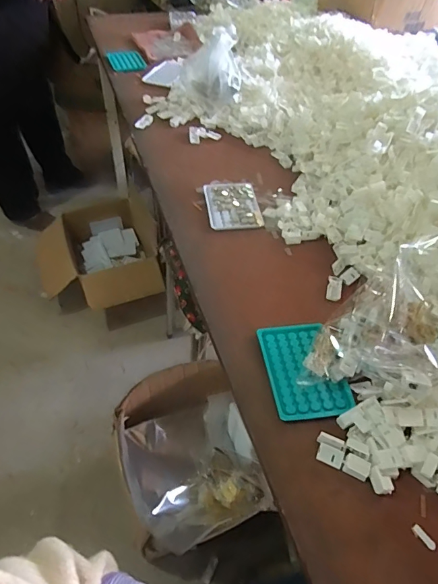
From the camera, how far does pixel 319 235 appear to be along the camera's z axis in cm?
69.1

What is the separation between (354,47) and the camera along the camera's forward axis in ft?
3.41

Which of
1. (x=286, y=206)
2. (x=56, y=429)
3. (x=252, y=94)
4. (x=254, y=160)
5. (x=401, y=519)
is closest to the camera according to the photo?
(x=401, y=519)

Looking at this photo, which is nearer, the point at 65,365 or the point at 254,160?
the point at 254,160

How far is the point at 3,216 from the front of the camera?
1.88 meters

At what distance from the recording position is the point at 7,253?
170.3 centimetres

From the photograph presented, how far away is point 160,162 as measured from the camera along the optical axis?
0.84m

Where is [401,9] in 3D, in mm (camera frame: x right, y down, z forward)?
(585, -907, 1295)

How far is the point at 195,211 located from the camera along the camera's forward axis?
737mm

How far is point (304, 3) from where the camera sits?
1462 millimetres

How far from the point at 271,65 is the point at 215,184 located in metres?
0.49

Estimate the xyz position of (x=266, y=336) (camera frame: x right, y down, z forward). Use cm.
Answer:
(6.4, 6.1, 54.6)

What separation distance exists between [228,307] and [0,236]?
1569 millimetres

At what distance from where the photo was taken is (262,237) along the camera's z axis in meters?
0.70

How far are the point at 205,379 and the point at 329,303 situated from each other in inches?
19.74

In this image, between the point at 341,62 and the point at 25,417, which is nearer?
the point at 341,62

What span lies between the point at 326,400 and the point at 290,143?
608 mm

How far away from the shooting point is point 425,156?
2.304ft

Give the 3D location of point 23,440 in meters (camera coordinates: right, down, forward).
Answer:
(-0.571, 0.431, 1.177)

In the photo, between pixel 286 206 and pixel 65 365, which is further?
pixel 65 365

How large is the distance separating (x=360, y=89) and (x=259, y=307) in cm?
66.6

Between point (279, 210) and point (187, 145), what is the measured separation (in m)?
0.31

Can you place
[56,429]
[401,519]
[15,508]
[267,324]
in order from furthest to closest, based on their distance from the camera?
1. [56,429]
2. [15,508]
3. [267,324]
4. [401,519]
